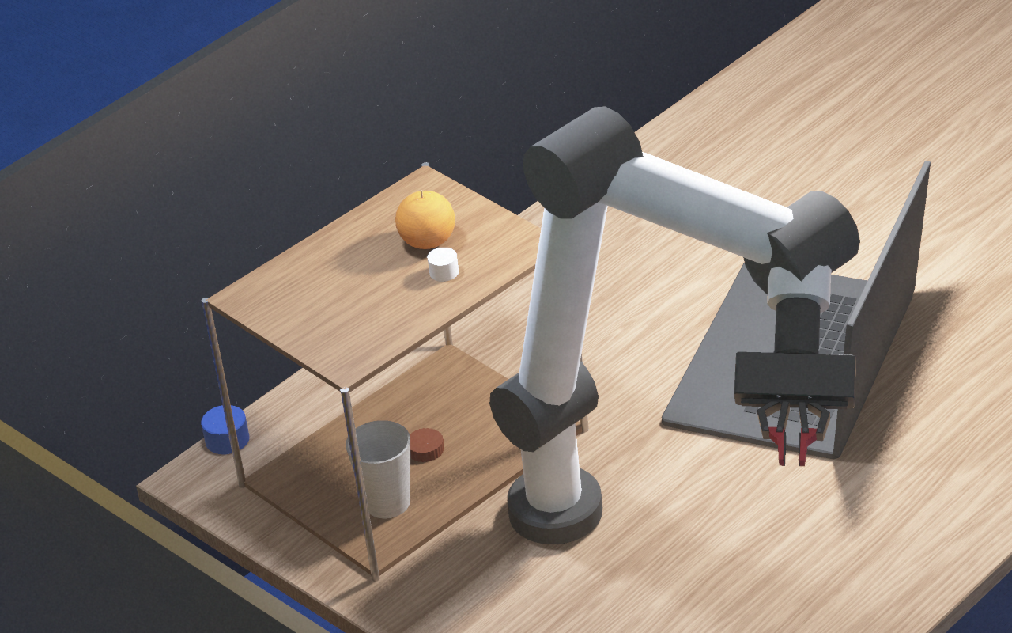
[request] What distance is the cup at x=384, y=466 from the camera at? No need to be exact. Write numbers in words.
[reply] Eleven feet.
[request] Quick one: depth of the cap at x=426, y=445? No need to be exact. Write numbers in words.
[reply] Eleven feet.
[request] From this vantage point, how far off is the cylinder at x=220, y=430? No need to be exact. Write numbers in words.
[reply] Twelve feet.
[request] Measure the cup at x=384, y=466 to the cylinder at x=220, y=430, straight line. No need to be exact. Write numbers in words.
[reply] One foot.
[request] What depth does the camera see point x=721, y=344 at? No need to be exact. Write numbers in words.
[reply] Twelve feet.
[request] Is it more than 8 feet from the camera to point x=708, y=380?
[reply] Yep.
